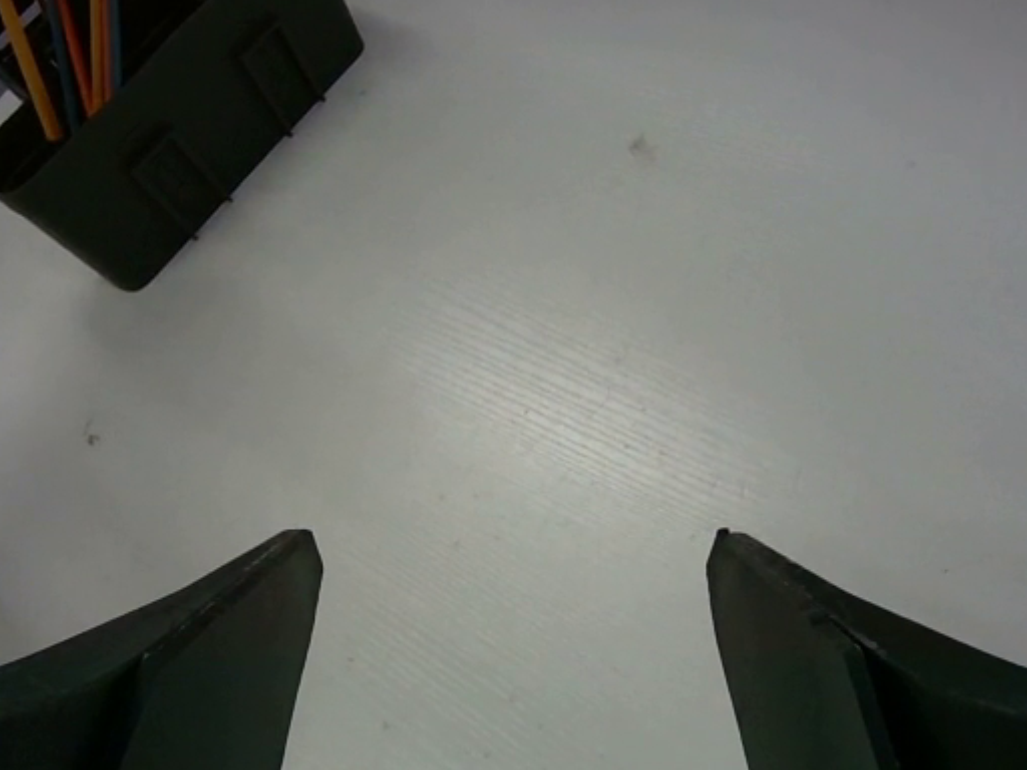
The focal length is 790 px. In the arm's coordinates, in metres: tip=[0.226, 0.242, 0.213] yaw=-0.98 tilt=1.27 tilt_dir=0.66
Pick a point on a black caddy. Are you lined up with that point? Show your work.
Black caddy: at (175, 111)
Spot straight below the gripper: (618, 676)
Error right in the image ≈ -0.224 m
Error up in the image ≈ 0.301 m
Image right, in the arm's axes = (cos(yaw), sin(yaw)) = (cos(-0.98), sin(-0.98)) = (0.557, -0.830)
Image up, in the arm's axes = (-sin(yaw), cos(yaw)) = (0.830, 0.557)
Move = error right × image right + error up × image up = -0.224 × (0.557, -0.830) + 0.301 × (0.830, 0.557) = (0.125, 0.354) m
Goal = tip + move = (0.226, 0.242) + (0.125, 0.354) = (0.351, 0.596) m
Distance to move = √(0.125² + 0.354²) = 0.375 m
Lined up (within 0.02 m)? 0.375 ≥ 0.02, so no
